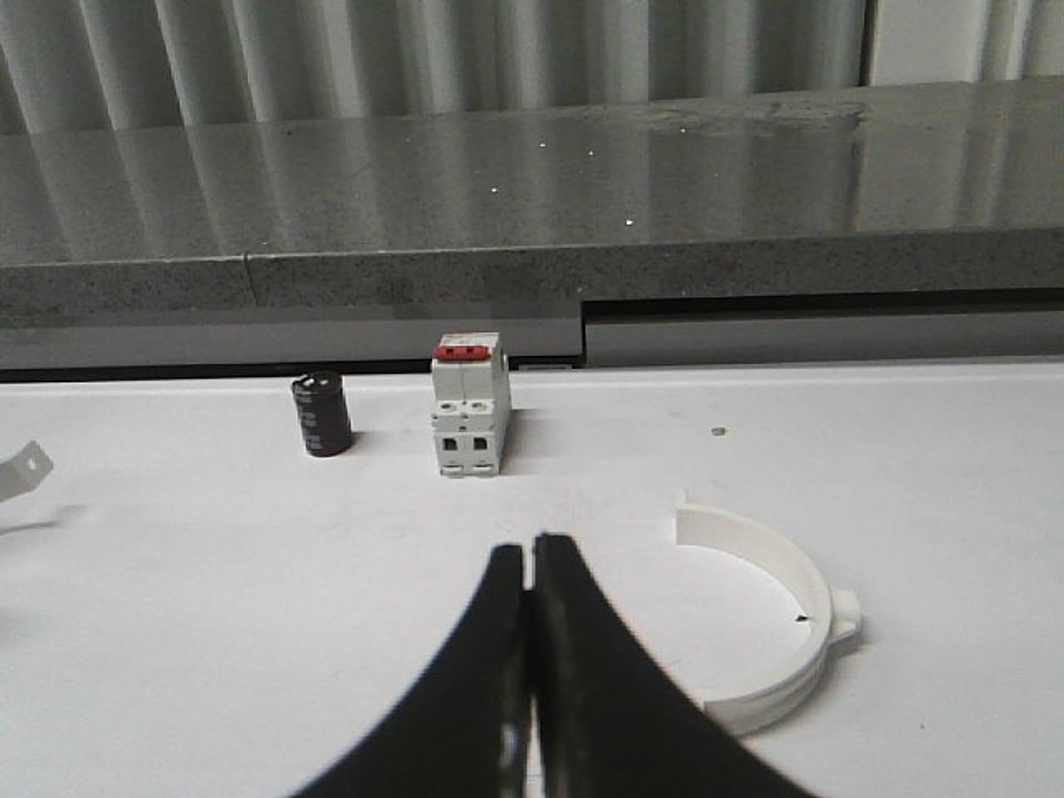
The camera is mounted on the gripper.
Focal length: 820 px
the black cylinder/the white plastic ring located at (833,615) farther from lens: black cylinder
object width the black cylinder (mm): 28
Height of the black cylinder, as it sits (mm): 48
